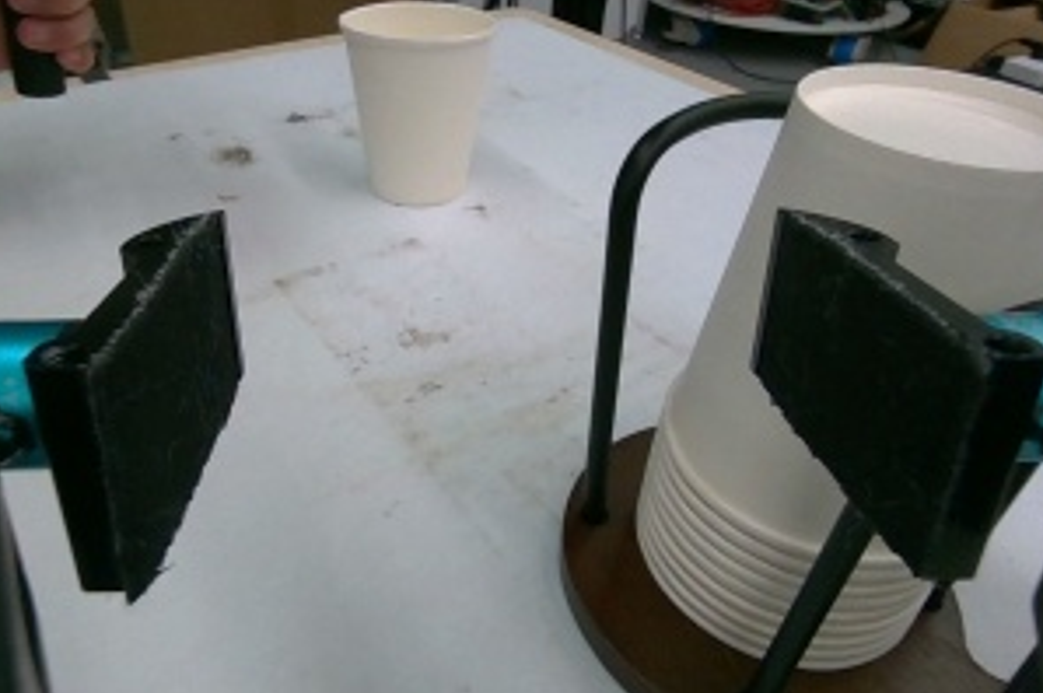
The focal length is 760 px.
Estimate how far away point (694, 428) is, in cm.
18.6
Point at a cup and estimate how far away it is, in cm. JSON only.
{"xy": [414, 40], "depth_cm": 35.1}
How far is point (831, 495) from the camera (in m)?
0.161
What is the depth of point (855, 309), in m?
0.088
